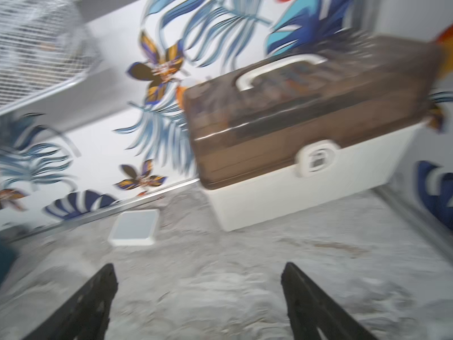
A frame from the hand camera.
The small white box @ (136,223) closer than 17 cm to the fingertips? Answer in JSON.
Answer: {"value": false}
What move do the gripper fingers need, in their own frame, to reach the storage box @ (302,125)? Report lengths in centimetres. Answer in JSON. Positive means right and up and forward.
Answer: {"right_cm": 13.0, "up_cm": 2.2, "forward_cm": 18.1}
